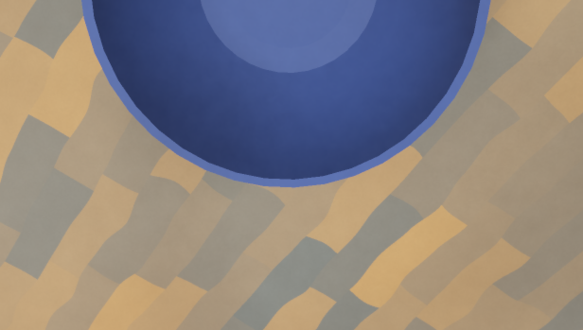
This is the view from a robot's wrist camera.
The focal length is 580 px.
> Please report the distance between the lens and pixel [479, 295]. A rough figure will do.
0.26 meters
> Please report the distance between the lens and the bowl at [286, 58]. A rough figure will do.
0.21 meters
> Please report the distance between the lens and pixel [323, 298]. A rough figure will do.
0.27 meters
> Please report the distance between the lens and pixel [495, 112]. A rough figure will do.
0.22 meters
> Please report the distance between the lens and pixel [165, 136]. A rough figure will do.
0.18 meters
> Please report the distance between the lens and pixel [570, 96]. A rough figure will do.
0.22 meters
